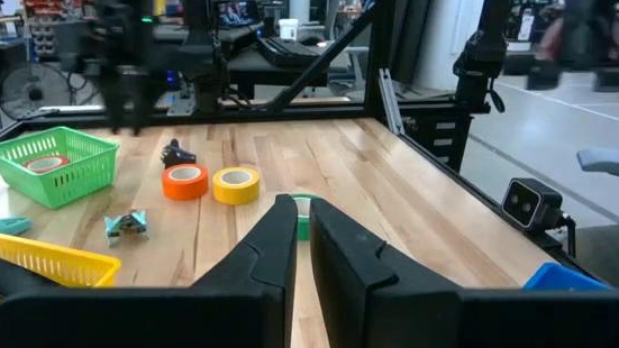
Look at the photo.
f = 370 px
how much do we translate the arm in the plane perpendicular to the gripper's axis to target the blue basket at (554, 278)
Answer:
right 7.6 in / down 4.7 in
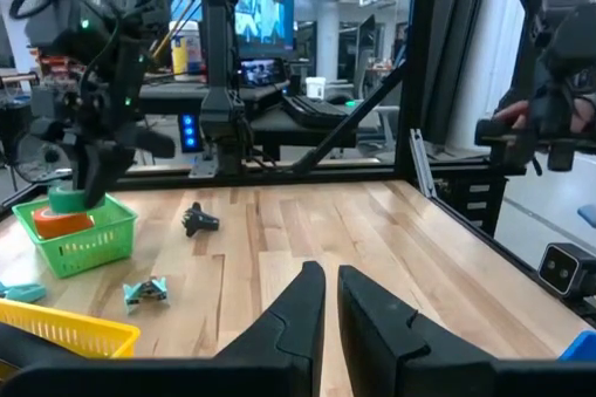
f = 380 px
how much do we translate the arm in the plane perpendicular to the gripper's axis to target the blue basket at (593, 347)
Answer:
right 7.4 in / down 4.5 in
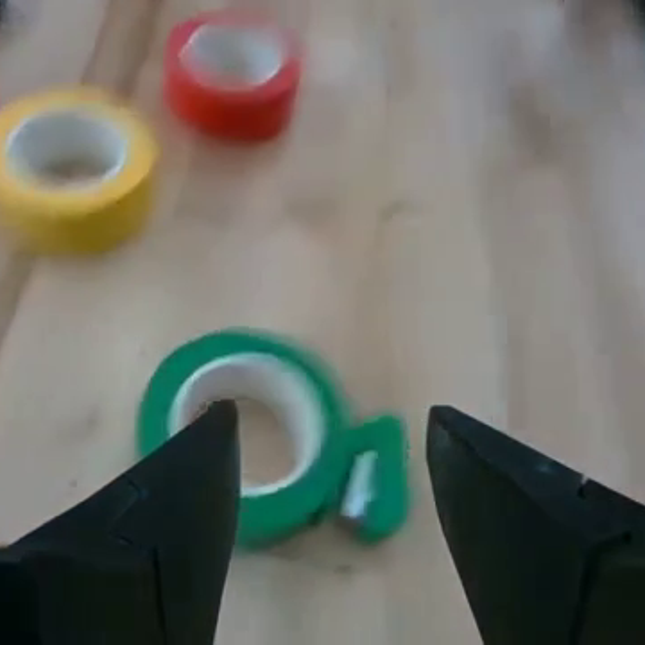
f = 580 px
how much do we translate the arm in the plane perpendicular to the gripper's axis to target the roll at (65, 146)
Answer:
left 3.6 in / up 1.8 in
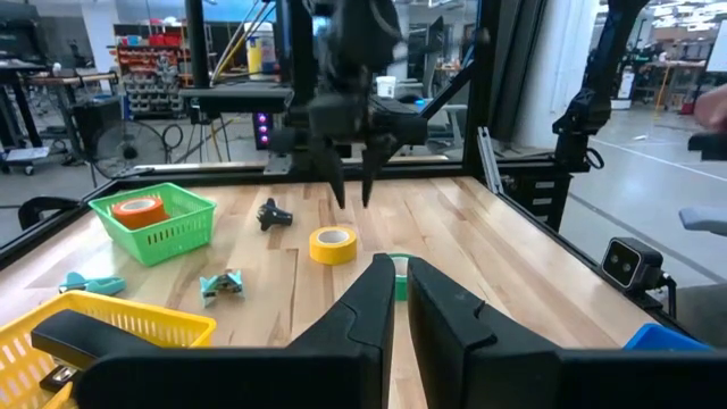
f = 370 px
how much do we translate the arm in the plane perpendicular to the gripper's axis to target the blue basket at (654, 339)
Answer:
right 7.5 in / down 4.6 in
